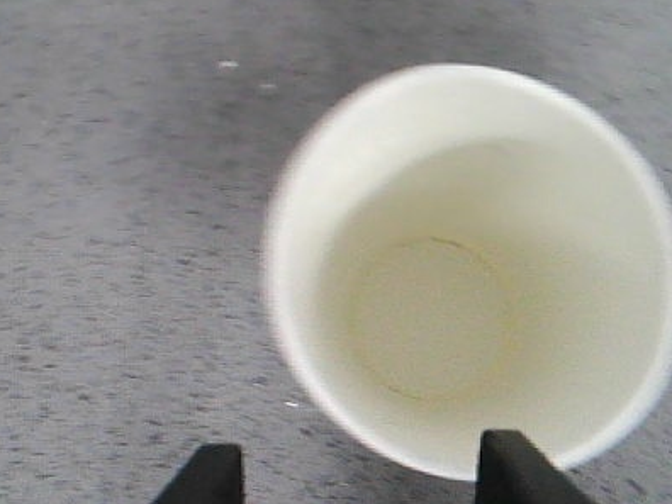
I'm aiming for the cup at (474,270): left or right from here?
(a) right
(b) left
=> a
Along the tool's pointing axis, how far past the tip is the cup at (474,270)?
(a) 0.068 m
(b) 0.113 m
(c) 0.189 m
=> c
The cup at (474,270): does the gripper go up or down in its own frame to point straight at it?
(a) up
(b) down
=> b
